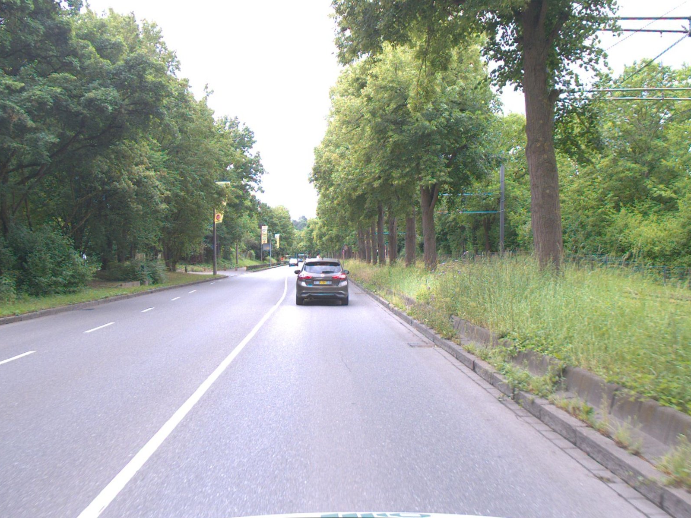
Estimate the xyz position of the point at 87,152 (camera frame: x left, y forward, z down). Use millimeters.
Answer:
(10182, 27455, -4021)

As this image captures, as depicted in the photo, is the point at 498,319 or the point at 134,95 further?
the point at 134,95

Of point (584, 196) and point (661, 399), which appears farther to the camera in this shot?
point (584, 196)

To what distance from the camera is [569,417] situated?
6.30 meters

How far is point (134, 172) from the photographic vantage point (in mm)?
28937

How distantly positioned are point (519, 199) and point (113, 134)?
173ft

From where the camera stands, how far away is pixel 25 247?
26.3m

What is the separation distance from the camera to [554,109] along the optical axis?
52.7 feet

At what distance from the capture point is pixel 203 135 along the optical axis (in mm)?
47039

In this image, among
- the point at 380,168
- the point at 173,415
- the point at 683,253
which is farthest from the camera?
the point at 683,253

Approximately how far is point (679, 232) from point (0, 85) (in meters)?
30.7

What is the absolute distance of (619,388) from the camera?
6.19 m

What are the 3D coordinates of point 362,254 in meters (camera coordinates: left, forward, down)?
(-1.94, 77.84, -0.44)

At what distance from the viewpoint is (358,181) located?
113 ft

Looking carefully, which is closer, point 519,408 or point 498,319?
point 519,408

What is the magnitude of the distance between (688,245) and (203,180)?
28.3 m

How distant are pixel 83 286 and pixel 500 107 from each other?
18346 mm

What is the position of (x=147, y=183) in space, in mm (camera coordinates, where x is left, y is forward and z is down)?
(9305, 32582, -3381)

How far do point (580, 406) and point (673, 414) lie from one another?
1.10 m

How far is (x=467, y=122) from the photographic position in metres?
27.2

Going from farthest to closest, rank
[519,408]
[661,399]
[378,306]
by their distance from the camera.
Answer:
[378,306], [519,408], [661,399]

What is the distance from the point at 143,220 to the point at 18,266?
38.1ft

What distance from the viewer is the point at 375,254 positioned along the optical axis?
6221cm
